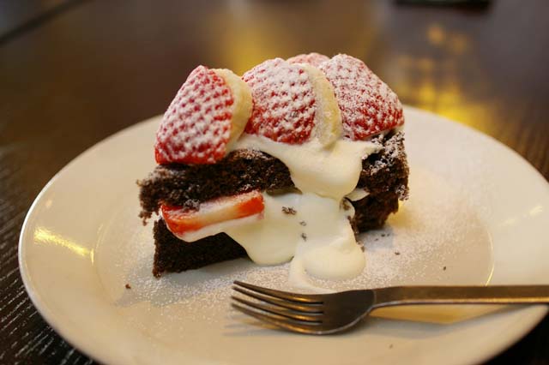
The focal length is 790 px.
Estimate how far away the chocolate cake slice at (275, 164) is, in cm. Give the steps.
Edge pixels: (140, 183), (407, 181)
Physical size ~ 12.1 cm
Size in the image = sqrt((407 - 140)**2 + (183 - 181)**2) = 267 px
Distance = focal length * physical size / size in the image = 790 * 12.1 / 267 = 35.8 cm
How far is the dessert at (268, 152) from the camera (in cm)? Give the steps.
Edge pixels: (139, 182), (408, 182)
Physical size ~ 12.2 cm
Size in the image = 408 - 139 = 269 px
Distance = focal length * physical size / size in the image = 790 * 12.2 / 269 = 35.8 cm
